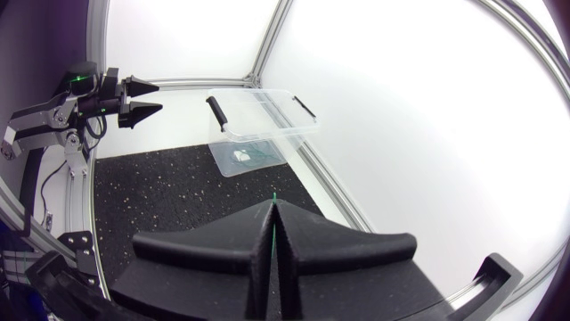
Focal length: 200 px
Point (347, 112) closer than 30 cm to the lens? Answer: no
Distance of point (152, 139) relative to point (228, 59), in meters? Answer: The vector from point (228, 59) to point (152, 139) has a length of 0.498 m.
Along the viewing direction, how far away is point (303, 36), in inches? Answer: Point (303, 36) has a depth from the camera of 27.5 in.
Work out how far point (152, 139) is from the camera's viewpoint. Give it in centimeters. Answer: From the viewpoint of this photo, point (152, 139) is 53.3 cm away.
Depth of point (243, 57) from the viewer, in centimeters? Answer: Looking through the camera, point (243, 57) is about 85.6 cm away.
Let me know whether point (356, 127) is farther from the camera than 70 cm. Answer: no
